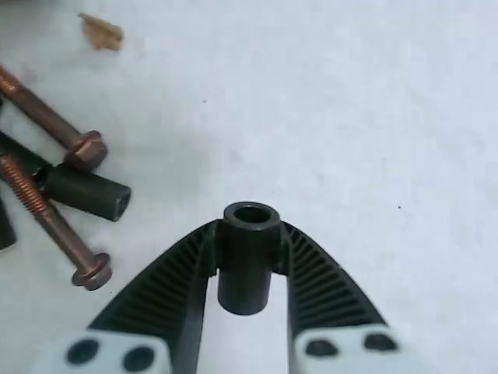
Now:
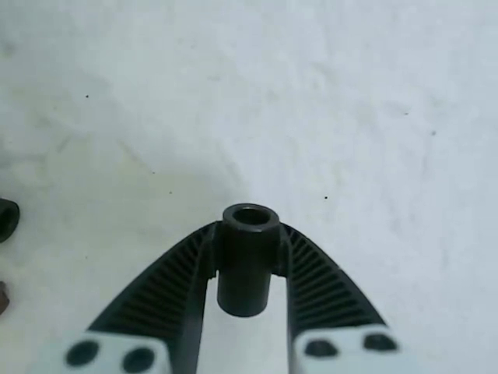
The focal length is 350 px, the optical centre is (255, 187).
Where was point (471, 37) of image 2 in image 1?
out of view
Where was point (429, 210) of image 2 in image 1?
[484, 228]
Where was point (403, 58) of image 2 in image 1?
[482, 93]
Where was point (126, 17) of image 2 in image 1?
[244, 37]
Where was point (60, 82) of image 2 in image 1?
[179, 89]
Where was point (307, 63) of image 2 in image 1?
[397, 90]
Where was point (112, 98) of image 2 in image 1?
[223, 107]
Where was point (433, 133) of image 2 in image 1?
out of view
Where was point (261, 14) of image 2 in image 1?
[362, 44]
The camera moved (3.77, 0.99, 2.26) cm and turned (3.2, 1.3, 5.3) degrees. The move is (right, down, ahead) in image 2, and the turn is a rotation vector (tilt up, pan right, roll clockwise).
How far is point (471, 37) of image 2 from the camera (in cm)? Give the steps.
Match in image 1: out of view, so can't triangulate
Depth ~ 15.1 cm
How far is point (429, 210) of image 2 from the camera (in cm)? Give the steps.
Match in image 1: (484, 228)
Lens distortion: small
Corrected for the turn = (484, 228) rotated by (-3.2, -1.3, -5.3) degrees = (478, 226)
Parallax in x = 478 - 429 = 49 px
Pixels from centre = 478 - 255 = 223 px
Depth = (focal length * move right - pixels from centre * move ahead) / parallax = (350 * 3.77 - 223 * 2.26) / 49 = (1319.5 - 503.98) / 49 = 815.52 / 49 = 16.6 cm
